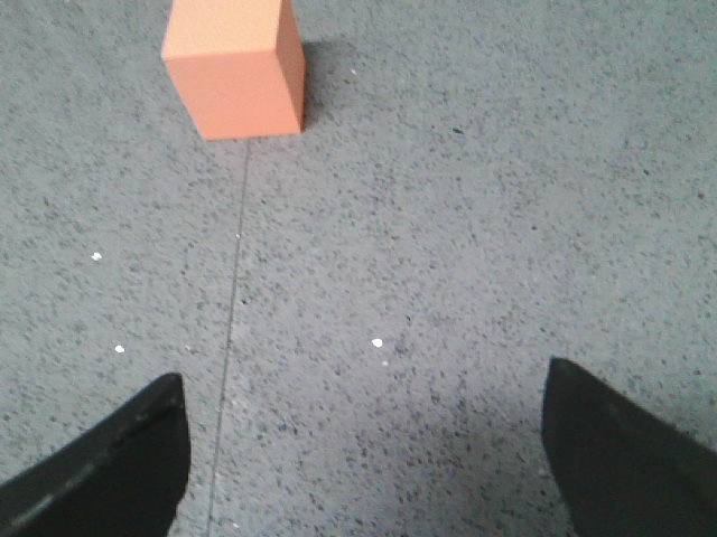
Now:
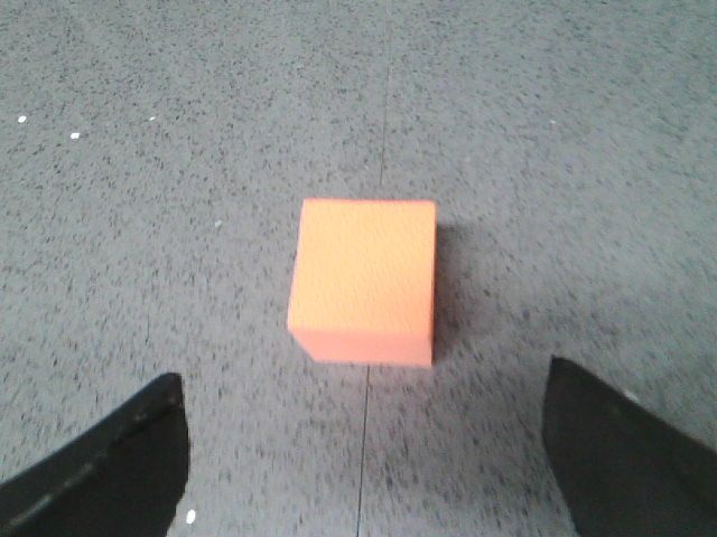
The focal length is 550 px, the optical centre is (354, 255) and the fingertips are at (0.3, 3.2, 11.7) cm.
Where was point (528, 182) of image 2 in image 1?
[380, 8]
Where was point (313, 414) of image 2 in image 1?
[201, 175]
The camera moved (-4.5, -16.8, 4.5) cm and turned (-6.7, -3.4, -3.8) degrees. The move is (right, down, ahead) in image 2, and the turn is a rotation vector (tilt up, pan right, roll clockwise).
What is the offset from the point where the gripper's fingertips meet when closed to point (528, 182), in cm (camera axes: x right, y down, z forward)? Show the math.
Match in image 1: (380, 8)
Lens distortion: small
With the camera's turn undone = (380, 8) rotated by (6.7, 3.4, 3.8) degrees = (435, -72)
Parallax in y = -72 - 182 = -254 px
Pixels from centre = -72 - 255 = -327 px
Depth = (focal length · move down - pixels from centre · move ahead) / parallax = (550 · (-16.8) - (-327) · 4.5) / (-254) = (-9240 - (-1471.5)) / (-254) = -7768.5 / (-254) = 30.6 cm
Right of the camera = (x - centre x) · depth / focal length = (528 - 354) · 30.6 / 550 = 9.7 cm
Down from the camera = (y - centre y) · depth / focal length = (182 - 255) · 30.6 / 550 = -4.1 cm
Offset = (right, down, depth) - fingertips = (9.7, -4.1, 30.6) - (0.3, 3.2, 11.7) = (9.4, -7.3, 18.9) cm
Would the fingertips close on that exact spot? no
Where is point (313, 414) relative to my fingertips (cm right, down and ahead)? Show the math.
Match in image 1: (201, 175)
Lens distortion: small
With the camera's turn undone = (201, 175) rotated by (6.7, 3.4, 3.8) degrees = (240, 100)
Parallax in y = 100 - 414 = -314 px
Pixels from centre = 100 - 255 = -155 px
Depth = (focal length · move down - pixels from centre · move ahead) / parallax = (550 · (-16.8) - (-155) · 4.5) / (-314) = (-9240 - (-697.5)) / (-314) = -8542.5 / (-314) = 27.2 cm
Right of the camera = (x - centre x) · depth / focal length = (313 - 354) · 27.2 / 550 = -2.0 cm
Down from the camera = (y - centre y) · depth / focal length = (414 - 255) · 27.2 / 550 = 7.9 cm
Offset = (right, down, depth) - fingertips = (-2.0, 7.9, 27.2) - (0.3, 3.2, 11.7) = (-2.3, 4.7, 15.5) cm
Would the fingertips close on that exact spot? no
